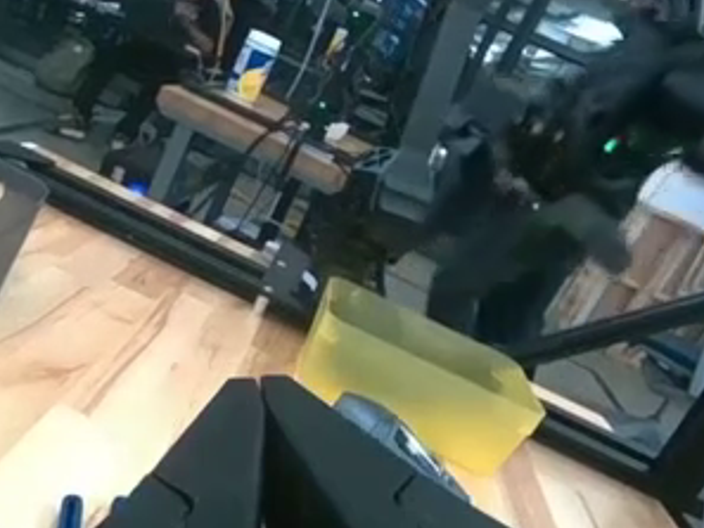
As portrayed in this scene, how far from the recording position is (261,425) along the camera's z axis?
0.290 ft

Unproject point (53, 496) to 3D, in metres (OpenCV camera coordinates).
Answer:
(-0.141, 0.111, 0.345)

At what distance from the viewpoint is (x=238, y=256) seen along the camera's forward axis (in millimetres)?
765

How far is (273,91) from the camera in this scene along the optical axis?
2.295 meters

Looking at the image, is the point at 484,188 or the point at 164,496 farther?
the point at 484,188

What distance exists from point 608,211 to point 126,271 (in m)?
0.381

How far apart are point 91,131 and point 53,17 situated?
0.606 meters

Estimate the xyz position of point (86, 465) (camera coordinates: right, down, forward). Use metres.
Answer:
(-0.137, 0.104, 0.378)

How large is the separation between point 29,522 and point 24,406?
93 mm

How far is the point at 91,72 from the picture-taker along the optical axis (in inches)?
138.33

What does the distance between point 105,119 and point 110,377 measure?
329.9cm

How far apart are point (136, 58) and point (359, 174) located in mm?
3036

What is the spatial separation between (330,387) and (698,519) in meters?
0.359

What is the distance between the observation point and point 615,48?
550 millimetres

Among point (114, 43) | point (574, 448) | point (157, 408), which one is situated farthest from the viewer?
point (114, 43)

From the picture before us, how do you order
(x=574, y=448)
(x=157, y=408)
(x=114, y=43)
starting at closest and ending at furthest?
(x=157, y=408), (x=574, y=448), (x=114, y=43)

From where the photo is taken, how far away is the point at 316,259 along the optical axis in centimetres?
76.7

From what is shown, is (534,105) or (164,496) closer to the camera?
(164,496)

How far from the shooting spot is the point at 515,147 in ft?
1.867

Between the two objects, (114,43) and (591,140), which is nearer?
(591,140)

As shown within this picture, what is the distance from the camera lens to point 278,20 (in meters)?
3.649

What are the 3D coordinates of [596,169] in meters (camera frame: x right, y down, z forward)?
(0.153, -0.061, 0.536)

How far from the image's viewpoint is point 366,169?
0.708 m
